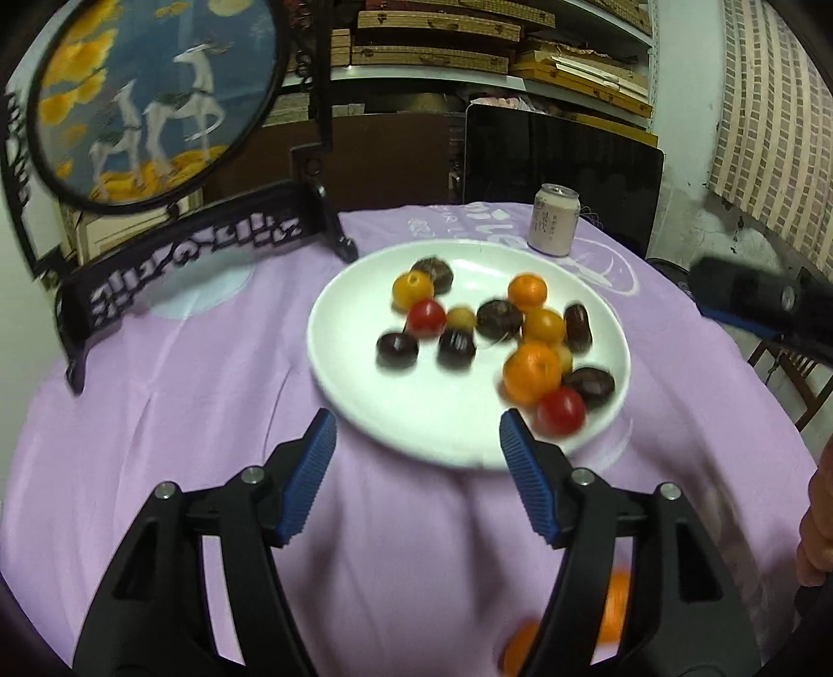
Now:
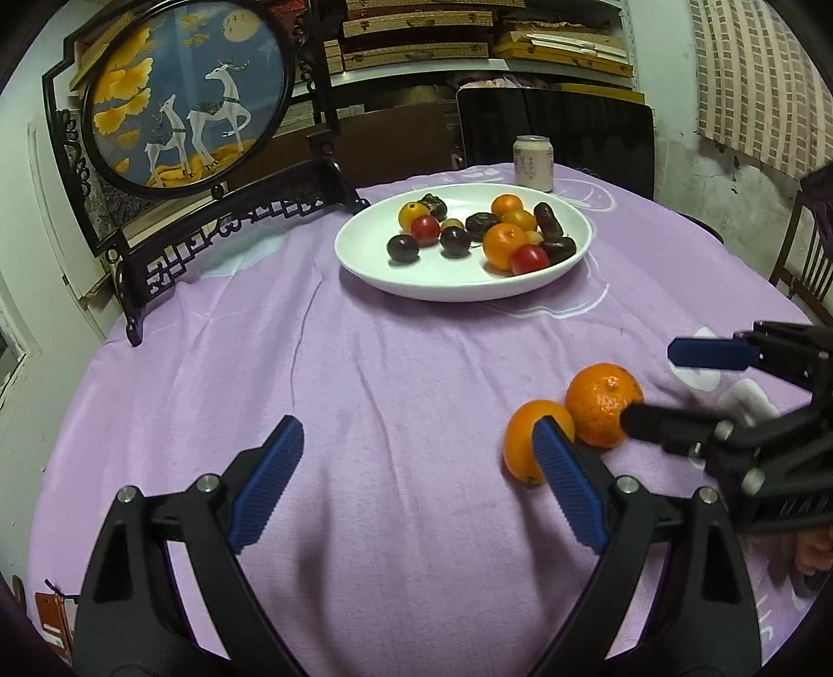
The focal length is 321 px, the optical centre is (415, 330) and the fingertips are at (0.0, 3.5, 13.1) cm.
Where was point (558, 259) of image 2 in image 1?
[594, 405]
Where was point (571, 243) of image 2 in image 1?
[611, 385]
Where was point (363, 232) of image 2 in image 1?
[344, 309]
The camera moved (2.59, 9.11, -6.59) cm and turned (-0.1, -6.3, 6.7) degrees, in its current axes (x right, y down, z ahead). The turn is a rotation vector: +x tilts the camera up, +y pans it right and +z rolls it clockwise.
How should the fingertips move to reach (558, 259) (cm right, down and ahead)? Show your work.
Match in image 1: (594, 405)
Lens distortion: too large to triangulate
Estimated depth ≈ 23.2 cm
Right of the camera ≈ 11.4 cm
Down from the camera ≈ -5.6 cm
Offset = (right, down, depth) - fingertips = (11.4, -5.6, 23.2) - (0.0, 3.5, 13.1) = (11.4, -9.1, 10.1) cm
Between the fingers? no
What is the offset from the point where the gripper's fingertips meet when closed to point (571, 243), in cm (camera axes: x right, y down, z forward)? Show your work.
Match in image 1: (611, 385)
Lens distortion: too large to triangulate
Estimated depth ≈ 23.4 cm
Right of the camera ≈ 12.8 cm
Down from the camera ≈ -7.1 cm
Offset = (right, down, depth) - fingertips = (12.8, -7.1, 23.4) - (0.0, 3.5, 13.1) = (12.8, -10.6, 10.3) cm
Between the fingers? no
